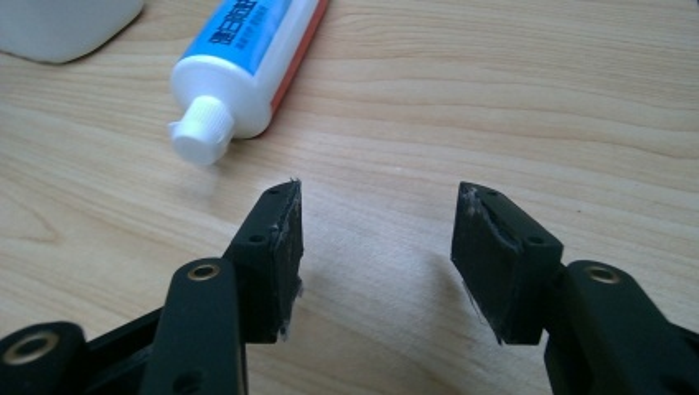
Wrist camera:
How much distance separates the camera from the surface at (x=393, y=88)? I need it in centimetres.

16.2

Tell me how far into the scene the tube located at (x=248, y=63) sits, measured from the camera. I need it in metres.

0.123

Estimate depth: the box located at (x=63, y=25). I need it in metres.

0.165

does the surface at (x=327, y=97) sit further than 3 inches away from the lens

Yes

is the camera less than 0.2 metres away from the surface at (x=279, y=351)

Yes

